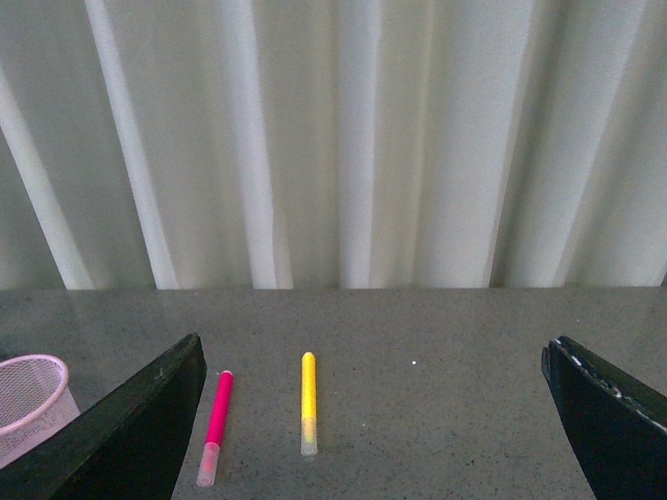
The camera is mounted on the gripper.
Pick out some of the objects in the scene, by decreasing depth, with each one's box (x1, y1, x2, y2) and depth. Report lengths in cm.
yellow marker: [301, 352, 317, 456]; 43.4 cm
pink marker: [197, 371, 233, 486]; 40.4 cm
pink mesh basket: [0, 355, 79, 469]; 38.2 cm

